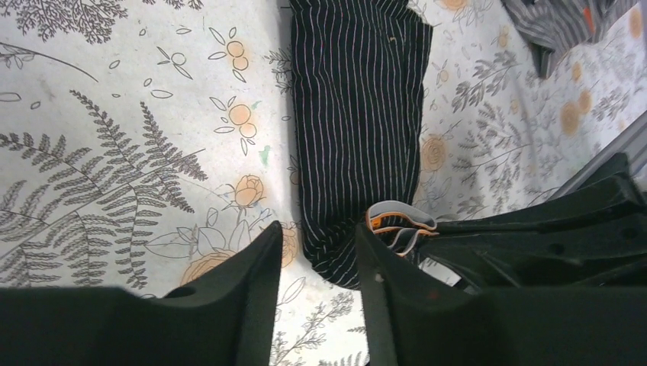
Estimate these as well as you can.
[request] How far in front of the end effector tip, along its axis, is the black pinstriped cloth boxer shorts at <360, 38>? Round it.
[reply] 14 centimeters
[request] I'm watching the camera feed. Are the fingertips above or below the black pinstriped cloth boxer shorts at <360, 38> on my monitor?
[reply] below
